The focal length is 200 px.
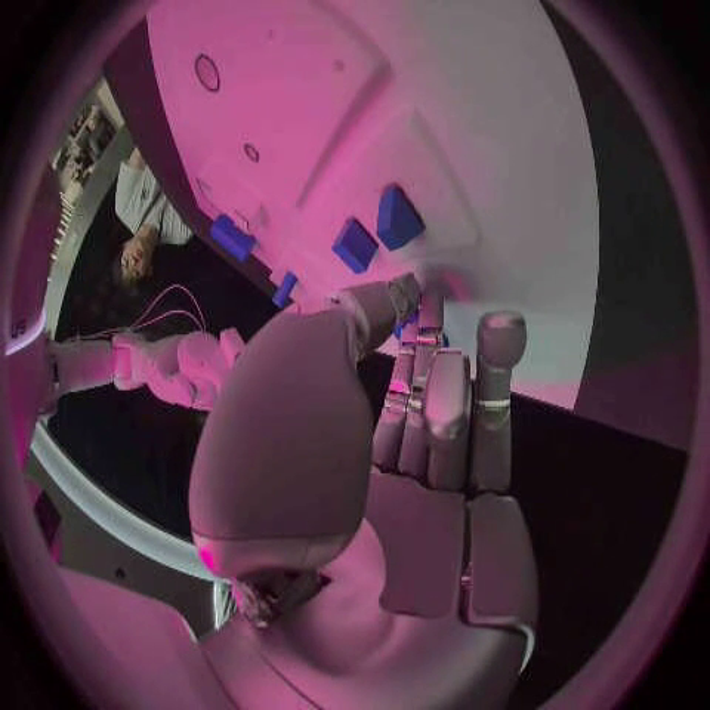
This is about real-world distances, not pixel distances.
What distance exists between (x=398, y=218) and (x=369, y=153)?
28 mm

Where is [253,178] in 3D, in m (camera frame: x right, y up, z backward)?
(-0.081, 0.111, -0.122)

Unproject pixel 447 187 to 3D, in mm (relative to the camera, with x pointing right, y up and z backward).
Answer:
(35, 54, -64)

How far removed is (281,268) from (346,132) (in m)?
0.214

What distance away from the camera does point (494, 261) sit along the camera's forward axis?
0.256 feet

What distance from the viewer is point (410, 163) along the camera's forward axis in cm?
6.5

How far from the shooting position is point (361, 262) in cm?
10.7

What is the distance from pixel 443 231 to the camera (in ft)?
0.272

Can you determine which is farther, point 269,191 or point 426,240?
point 269,191

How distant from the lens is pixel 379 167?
7.3 cm

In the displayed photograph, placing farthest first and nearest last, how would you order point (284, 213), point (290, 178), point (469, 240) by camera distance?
point (284, 213), point (290, 178), point (469, 240)

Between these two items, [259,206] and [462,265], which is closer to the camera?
[462,265]

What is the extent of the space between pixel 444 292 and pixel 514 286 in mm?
44

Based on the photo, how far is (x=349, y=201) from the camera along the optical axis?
0.326ft

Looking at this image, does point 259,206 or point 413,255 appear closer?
point 413,255

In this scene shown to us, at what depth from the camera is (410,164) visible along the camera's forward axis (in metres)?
0.065

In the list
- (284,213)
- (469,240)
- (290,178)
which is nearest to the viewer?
(469,240)

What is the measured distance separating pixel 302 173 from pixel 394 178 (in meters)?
0.060

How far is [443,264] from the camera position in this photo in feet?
0.328

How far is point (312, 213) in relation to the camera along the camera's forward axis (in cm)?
12.6

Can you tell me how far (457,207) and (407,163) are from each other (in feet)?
0.083

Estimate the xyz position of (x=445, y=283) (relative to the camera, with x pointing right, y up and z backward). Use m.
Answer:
(0.052, 0.035, -0.110)
